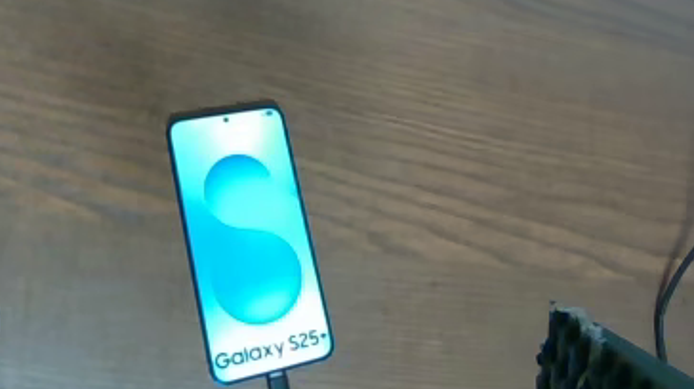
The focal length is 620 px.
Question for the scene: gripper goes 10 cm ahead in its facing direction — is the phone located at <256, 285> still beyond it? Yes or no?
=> yes
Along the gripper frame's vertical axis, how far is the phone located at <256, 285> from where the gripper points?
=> 17.2 cm down
